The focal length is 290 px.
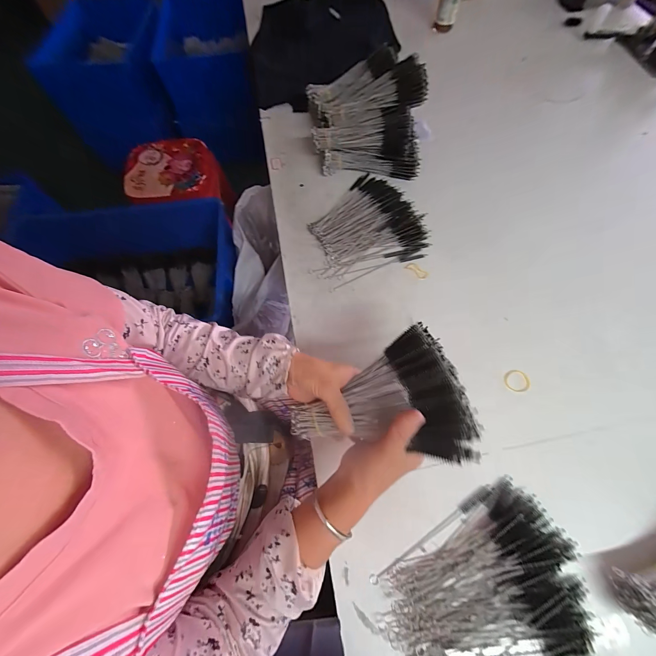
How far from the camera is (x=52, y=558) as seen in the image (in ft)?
0.51

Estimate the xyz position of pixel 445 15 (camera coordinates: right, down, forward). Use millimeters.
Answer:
(334, -889, 836)

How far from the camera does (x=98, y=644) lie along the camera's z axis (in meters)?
0.17

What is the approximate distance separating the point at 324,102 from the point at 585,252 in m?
0.67

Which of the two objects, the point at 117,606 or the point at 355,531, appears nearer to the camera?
the point at 117,606

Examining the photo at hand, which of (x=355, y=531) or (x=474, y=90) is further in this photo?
(x=474, y=90)

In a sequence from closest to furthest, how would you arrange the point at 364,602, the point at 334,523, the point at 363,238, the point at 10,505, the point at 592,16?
1. the point at 10,505
2. the point at 334,523
3. the point at 364,602
4. the point at 363,238
5. the point at 592,16

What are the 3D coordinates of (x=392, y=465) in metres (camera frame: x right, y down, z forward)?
(0.066, 0.142, 0.303)

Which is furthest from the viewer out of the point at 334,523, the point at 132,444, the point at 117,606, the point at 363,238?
the point at 363,238

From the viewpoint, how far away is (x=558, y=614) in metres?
0.33

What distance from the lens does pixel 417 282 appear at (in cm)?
54.0

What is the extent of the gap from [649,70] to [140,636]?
1.45 meters

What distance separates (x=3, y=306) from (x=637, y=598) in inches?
25.71

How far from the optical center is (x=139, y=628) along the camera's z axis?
0.622 ft

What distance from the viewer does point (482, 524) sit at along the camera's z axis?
38.0cm

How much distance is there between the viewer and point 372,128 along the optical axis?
1.992ft

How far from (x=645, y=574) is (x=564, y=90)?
3.697 feet

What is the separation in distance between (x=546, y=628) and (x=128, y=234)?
1.27 m

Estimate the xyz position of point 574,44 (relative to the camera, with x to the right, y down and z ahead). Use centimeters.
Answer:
(69.7, -80.2, 83.0)

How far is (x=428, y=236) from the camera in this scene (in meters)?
0.57

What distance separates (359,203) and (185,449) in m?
0.54

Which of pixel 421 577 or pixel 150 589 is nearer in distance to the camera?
pixel 150 589

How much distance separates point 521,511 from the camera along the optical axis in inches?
14.64
